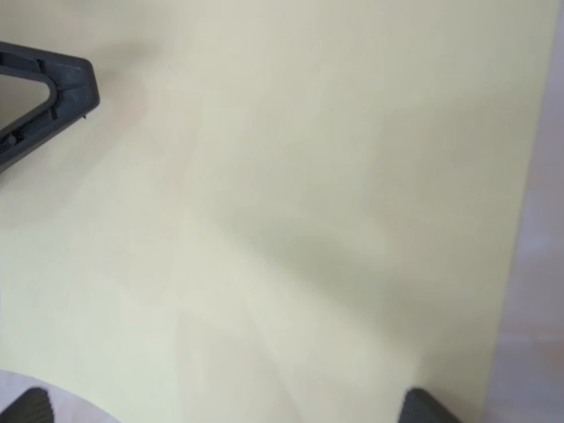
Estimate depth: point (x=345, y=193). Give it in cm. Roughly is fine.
Close to 11 centimeters.
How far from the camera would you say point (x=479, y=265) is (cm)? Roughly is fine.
10 centimeters, roughly.
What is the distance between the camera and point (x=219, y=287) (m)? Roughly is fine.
It's roughly 0.13 meters from the lens.
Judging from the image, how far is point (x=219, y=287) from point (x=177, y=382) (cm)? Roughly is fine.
It's about 4 centimeters.
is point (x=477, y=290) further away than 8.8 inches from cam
No
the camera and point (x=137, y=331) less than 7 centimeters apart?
No
